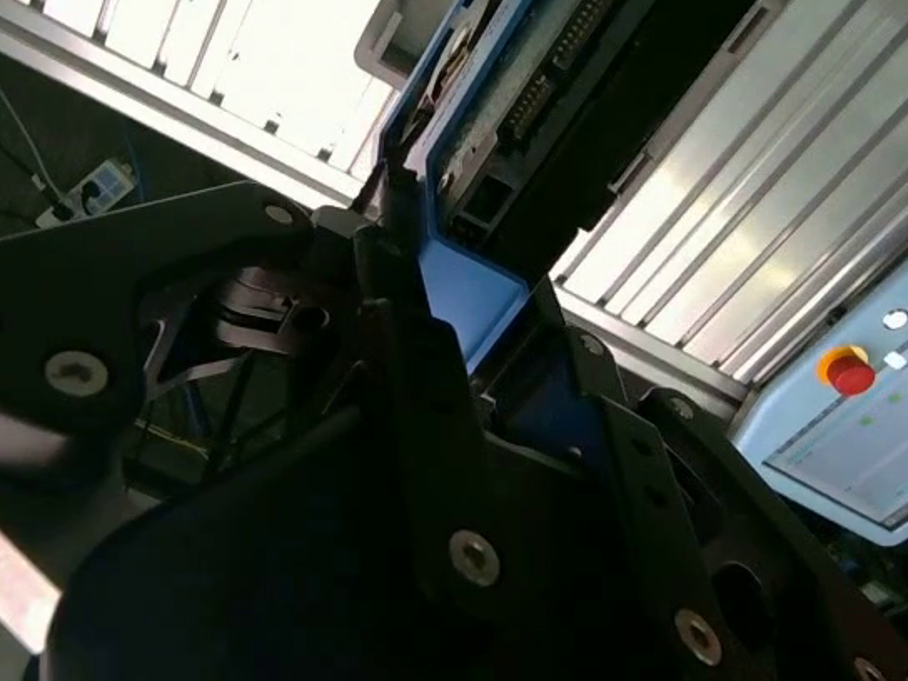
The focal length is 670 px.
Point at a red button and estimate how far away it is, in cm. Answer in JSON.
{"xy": [850, 373], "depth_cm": 47.9}
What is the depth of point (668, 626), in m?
0.066
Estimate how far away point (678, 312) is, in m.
0.517
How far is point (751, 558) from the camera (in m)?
0.096
